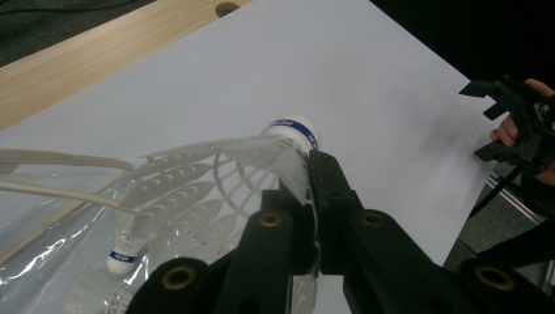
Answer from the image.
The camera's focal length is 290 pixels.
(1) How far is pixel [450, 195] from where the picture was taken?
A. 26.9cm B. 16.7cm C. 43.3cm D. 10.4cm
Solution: C
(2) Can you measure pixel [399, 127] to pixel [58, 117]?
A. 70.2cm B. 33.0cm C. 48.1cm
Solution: C
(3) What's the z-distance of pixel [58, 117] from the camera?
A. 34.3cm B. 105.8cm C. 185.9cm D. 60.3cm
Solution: A
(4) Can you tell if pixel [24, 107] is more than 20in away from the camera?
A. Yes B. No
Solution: B
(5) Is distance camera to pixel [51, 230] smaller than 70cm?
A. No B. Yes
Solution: B
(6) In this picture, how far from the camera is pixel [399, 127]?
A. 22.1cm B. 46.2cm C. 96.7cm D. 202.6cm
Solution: B
